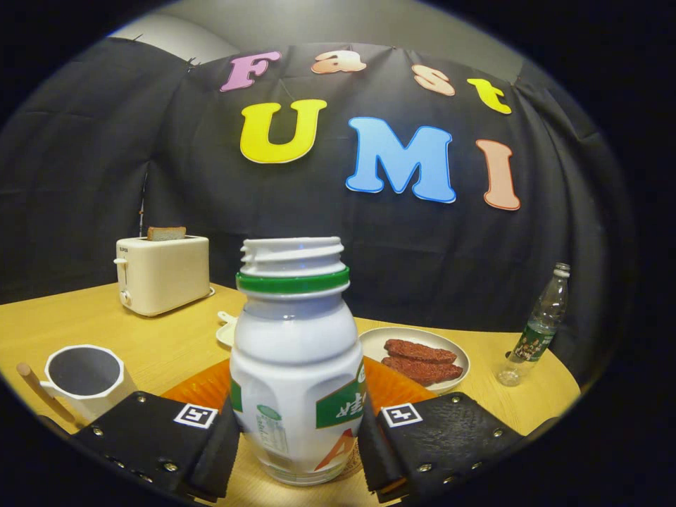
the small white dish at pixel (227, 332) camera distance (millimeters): 317
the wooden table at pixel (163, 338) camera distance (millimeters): 271
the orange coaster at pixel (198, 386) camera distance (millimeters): 77
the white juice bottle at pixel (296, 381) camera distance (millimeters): 65
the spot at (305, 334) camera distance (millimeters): 72
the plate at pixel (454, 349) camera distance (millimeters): 305
